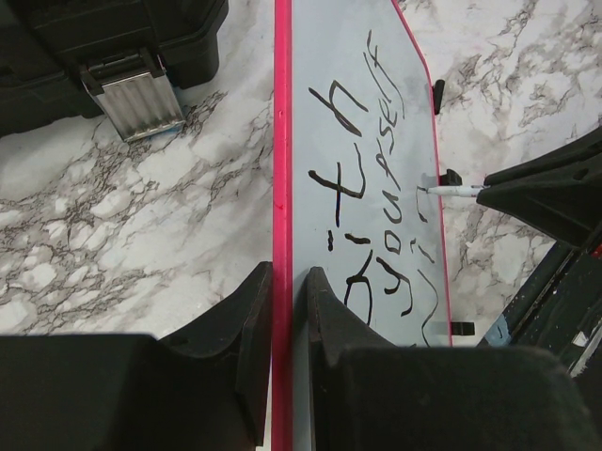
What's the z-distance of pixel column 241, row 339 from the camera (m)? 0.078 meters
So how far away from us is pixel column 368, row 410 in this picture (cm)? 3.0 centimeters
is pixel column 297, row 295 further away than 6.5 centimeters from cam Yes
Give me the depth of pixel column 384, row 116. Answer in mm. 248 millimeters
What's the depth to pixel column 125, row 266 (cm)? 35.1 centimeters
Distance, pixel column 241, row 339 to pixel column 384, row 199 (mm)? 172 millimeters
